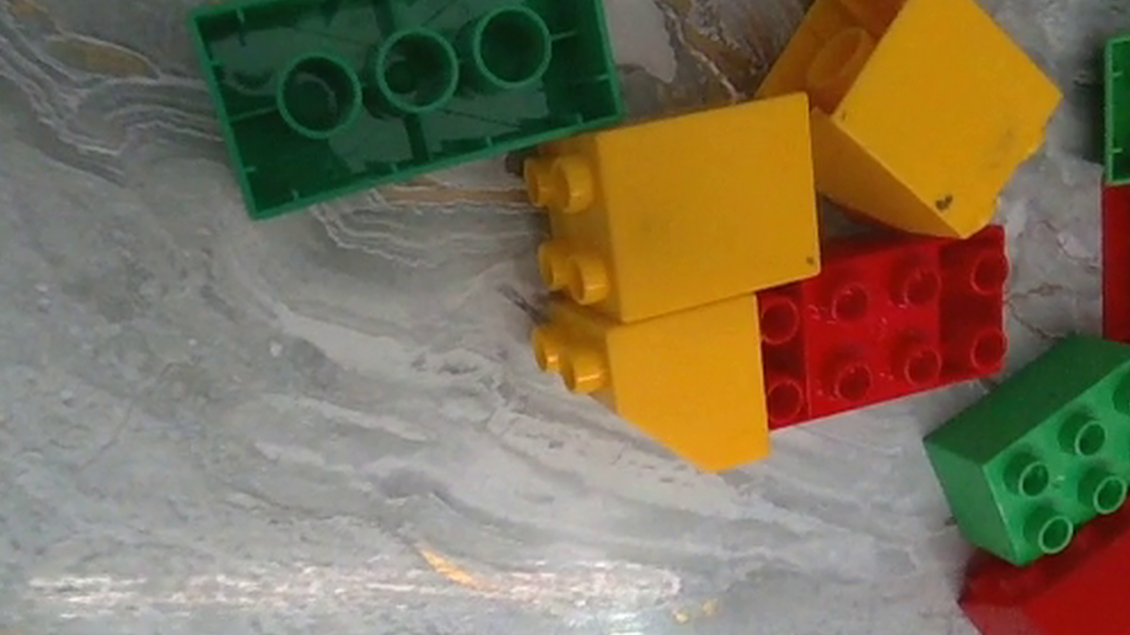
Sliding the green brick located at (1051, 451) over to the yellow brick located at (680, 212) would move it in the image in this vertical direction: up.
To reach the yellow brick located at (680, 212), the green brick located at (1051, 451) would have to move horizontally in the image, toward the left.
